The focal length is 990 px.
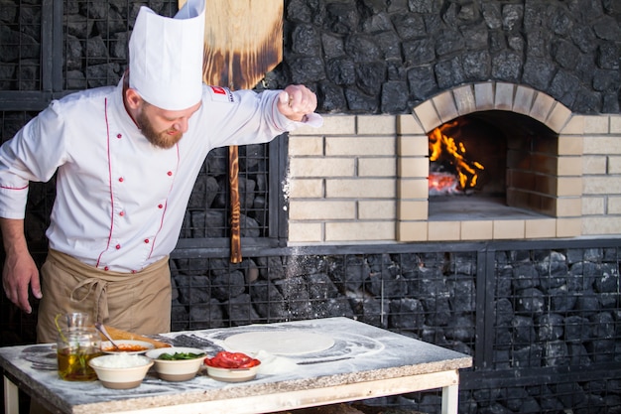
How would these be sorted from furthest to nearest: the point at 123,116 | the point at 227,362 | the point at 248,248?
the point at 248,248 > the point at 123,116 > the point at 227,362

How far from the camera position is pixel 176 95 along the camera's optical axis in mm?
3672

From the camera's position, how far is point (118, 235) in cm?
395

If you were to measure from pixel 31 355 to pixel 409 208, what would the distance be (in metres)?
2.49

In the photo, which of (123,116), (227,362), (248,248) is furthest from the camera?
(248,248)

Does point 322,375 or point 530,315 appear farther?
point 530,315

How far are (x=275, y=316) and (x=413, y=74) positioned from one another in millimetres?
1489

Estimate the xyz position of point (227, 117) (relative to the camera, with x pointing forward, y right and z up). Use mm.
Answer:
(4242, -354, 382)

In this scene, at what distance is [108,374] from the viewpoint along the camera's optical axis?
9.75ft

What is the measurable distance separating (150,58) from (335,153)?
1.78 metres

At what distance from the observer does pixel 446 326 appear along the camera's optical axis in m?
5.51

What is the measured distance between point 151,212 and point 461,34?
2240 mm

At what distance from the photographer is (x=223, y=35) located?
16.7ft

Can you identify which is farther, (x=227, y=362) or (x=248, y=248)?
(x=248, y=248)

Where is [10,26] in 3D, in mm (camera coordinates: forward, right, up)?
(4918, -1489, 896)

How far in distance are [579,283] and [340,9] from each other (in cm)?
207

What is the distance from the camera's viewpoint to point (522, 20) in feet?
17.9

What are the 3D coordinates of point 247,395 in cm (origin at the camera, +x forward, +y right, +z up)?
(312, -20, -59)

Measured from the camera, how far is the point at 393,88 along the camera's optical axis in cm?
531

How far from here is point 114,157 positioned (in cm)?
385

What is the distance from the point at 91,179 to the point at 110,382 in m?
1.13

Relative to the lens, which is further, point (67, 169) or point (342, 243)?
point (342, 243)

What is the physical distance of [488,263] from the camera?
550 centimetres
